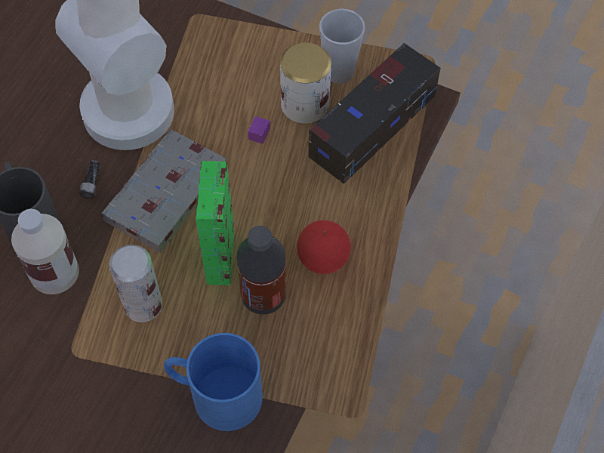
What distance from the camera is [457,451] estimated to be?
78.45 inches

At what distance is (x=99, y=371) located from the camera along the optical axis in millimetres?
1350

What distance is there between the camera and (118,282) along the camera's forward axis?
4.206 feet

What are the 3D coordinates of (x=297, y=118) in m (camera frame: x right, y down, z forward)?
(-0.007, -0.163, 1.532)

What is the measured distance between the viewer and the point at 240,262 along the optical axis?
1.29m

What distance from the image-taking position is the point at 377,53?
5.287 ft

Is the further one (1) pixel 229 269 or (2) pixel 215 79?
(2) pixel 215 79

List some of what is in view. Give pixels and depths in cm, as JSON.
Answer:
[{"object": "box", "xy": [161, 192], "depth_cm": 145.7}]

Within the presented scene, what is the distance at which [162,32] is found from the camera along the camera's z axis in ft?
5.35

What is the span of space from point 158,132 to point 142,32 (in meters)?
0.20

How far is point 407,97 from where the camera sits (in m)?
1.48

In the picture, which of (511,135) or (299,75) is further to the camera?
(511,135)

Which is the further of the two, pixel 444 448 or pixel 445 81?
pixel 445 81

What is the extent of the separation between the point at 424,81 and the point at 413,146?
98mm

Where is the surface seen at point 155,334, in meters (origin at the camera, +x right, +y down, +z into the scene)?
(-0.199, 0.147, 1.375)

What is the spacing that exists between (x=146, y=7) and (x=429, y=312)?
0.89m

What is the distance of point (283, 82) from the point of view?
58.33 inches

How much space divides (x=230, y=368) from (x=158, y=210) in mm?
257
